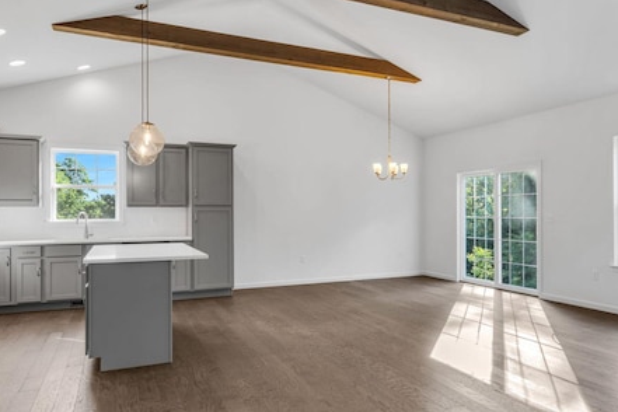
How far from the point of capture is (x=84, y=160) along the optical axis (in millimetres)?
6964

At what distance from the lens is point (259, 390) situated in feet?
11.1

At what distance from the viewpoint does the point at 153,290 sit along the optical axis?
3999 millimetres

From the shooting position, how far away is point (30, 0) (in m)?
4.12

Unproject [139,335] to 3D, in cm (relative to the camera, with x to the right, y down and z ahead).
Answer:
(-136, 104, 394)

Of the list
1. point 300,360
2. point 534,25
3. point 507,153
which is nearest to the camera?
point 300,360

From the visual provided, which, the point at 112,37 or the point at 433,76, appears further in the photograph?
the point at 433,76

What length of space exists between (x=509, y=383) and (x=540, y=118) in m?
4.44

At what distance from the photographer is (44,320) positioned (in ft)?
18.7

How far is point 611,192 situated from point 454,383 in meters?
3.67

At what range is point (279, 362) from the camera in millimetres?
3993

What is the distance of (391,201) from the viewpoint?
29.0ft

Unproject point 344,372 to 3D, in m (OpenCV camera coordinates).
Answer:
(0.27, 1.28, 3.71)

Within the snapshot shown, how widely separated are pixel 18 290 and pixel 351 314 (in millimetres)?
4020

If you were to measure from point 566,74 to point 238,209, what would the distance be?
4.93 metres

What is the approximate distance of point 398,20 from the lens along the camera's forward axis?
5.57 m

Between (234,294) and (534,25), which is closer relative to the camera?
(534,25)

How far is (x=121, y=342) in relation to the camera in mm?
3900

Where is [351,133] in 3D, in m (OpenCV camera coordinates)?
(0.76, -1.28, 8.55)

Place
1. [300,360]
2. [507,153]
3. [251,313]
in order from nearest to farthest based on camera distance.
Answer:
[300,360]
[251,313]
[507,153]

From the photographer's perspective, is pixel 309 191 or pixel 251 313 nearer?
pixel 251 313

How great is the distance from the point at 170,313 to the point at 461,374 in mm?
2370

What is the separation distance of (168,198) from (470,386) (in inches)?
195
